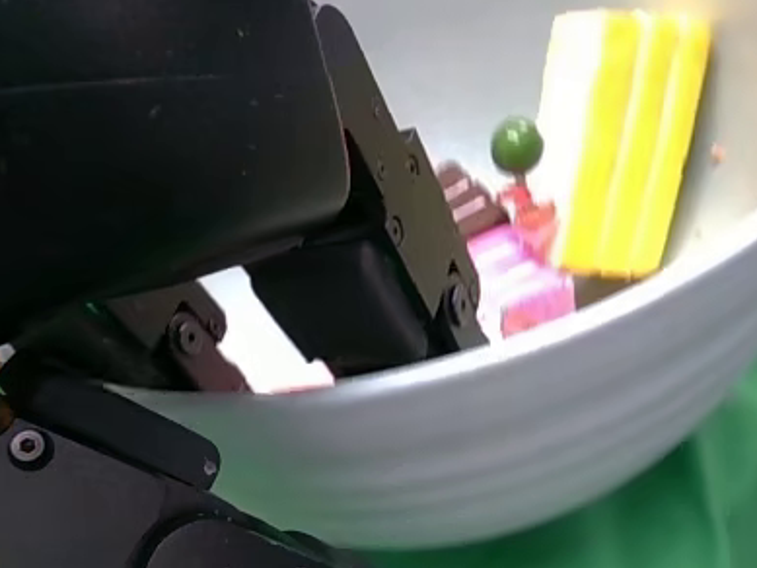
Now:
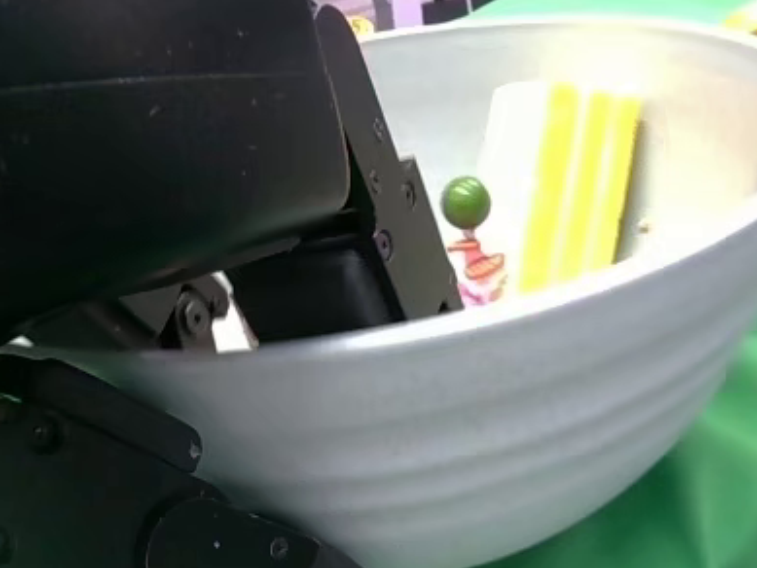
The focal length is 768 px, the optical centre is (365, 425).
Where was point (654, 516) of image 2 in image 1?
[661, 467]
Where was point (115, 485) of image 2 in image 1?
moved
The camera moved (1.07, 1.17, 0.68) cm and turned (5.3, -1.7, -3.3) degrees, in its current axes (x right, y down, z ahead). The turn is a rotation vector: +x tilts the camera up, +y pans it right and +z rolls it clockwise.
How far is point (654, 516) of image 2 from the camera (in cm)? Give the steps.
In image 1: (661, 467)
Lens distortion: small
Without the rotation = (661, 467) rotated by (-5.3, 1.7, 3.3) degrees = (686, 558)
Shift in y = 558 - 516 = 42 px
Pixels from centre = 558 - 425 = 133 px
Depth = (focal length * move down - pixels from centre * move ahead) / shift = (768 * 1.17 - 133 * 0.68) / 42 = (898.56 - 90.44) / 42 = 808.12 / 42 = 19.2 cm
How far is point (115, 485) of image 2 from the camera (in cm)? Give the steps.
In image 1: it moved, so can't triangulate
Depth by eye ~ 10.2 cm
